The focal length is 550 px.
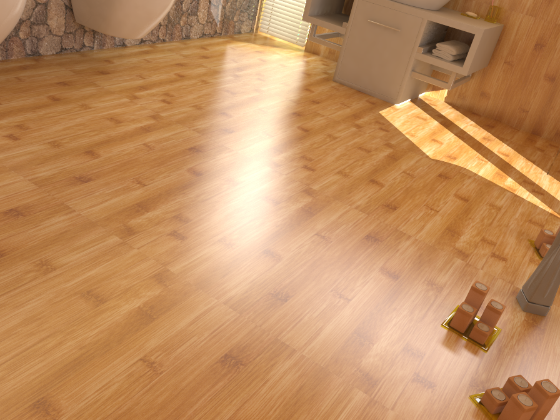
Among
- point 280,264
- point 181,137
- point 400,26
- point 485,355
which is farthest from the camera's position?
point 400,26

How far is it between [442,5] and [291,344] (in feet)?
8.85

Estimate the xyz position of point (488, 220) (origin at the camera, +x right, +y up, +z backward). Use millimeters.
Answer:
(863, -45, -2319)

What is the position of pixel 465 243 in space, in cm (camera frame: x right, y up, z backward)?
(70, -13, -210)

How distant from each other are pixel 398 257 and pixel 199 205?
27.9 inches

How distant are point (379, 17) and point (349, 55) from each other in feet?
0.99

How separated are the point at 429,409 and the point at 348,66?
2.66 m

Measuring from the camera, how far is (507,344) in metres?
1.62

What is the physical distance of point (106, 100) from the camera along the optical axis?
8.41 feet

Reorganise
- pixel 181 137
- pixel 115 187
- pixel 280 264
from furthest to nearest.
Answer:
pixel 181 137
pixel 115 187
pixel 280 264

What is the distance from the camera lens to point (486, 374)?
4.88 ft

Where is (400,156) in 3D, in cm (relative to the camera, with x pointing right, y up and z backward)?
(59, 26, -275)

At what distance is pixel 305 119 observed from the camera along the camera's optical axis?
2927mm

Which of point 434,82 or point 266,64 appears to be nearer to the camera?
point 434,82

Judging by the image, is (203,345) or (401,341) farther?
(401,341)

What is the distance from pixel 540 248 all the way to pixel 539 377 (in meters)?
0.77

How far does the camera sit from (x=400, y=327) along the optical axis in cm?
158

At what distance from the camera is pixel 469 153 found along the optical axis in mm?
3007

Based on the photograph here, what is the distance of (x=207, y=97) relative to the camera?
2895 millimetres

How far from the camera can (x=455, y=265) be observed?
1.95 m

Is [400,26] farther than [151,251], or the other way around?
[400,26]

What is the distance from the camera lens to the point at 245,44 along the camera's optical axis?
4046 mm

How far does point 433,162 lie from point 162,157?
136cm
